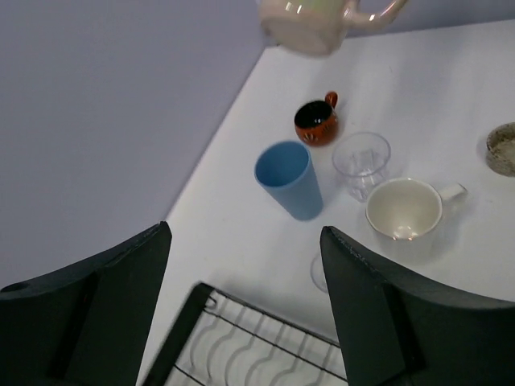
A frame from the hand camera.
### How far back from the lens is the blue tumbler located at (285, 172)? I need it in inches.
Roughly 20.5in.

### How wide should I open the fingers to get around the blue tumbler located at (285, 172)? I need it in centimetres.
Roughly 7.8cm.

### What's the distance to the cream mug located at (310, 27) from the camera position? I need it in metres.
Roughly 0.274m.

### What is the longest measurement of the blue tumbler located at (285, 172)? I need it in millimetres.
Roughly 133mm.

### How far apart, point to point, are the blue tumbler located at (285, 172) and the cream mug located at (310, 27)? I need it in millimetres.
Roughly 270mm.

